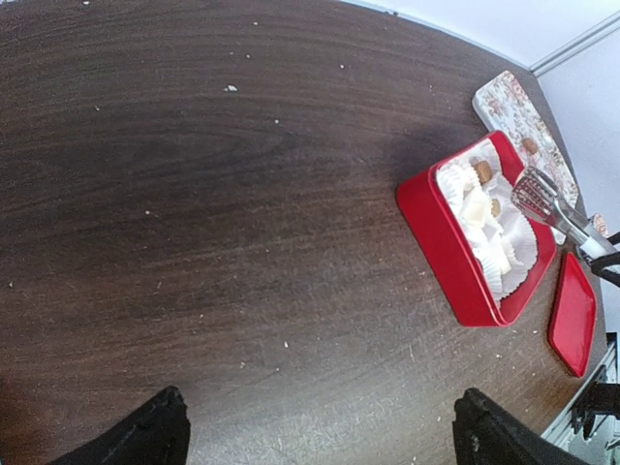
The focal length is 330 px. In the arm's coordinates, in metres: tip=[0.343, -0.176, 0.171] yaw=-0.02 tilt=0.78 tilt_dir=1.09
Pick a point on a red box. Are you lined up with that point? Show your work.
Red box: pixel (420, 201)
Spot straight below the gripper: (237, 360)
Gap right in the image ≈ 0.158 m
Gap up in the image ≈ 0.143 m
Image right, in the arm's axes = (cos(yaw), sin(yaw)) = (cos(-0.02), sin(-0.02)) = (1.000, -0.020)
Image up, in the arm's axes = (-sin(yaw), cos(yaw)) = (0.020, 1.000)
Move = gap right × image right + gap up × image up = 0.158 × (1.000, -0.020) + 0.143 × (0.020, 1.000) = (0.161, 0.140) m
Target = tip + move = (0.343, -0.176) + (0.161, 0.140) = (0.504, -0.036) m
Length of the move = √(0.161² + 0.140²) = 0.213 m
Lined up (within 0.02 m)? 0.213 ≥ 0.02, so no
